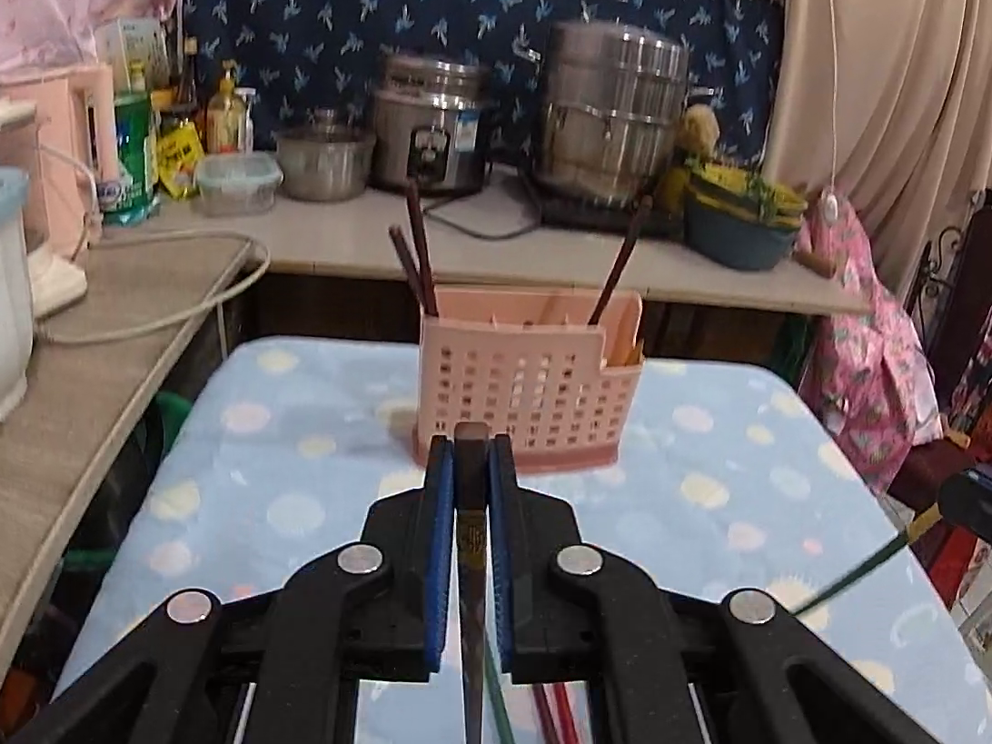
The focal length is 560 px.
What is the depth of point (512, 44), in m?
1.163
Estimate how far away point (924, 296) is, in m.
1.177
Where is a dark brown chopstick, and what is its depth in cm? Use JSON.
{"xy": [415, 283], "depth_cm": 38.9}
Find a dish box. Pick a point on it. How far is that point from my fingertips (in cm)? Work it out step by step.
Where the fingertips would meet: at (469, 450), depth ≈ 13.1 cm
Dish box: at (516, 361), depth ≈ 41.9 cm
Forward = object depth − fingertip depth = 41.9 − 13.1 = 28.8 cm
Right of the fingertips ≈ 3.5 cm
Down from the fingertips ≈ 0.8 cm
Straight-line distance = √(forward² + right² + down²) = √(28.8² + 3.5² + 0.8²) = 29.0 cm
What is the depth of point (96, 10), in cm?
78.9
